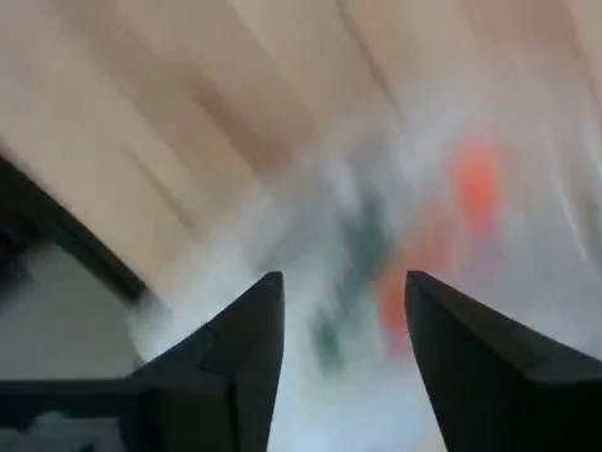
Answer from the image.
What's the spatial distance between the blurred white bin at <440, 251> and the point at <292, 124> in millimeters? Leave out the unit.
120
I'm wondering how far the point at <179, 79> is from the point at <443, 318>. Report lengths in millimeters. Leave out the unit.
176
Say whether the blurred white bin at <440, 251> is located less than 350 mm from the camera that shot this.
Yes.
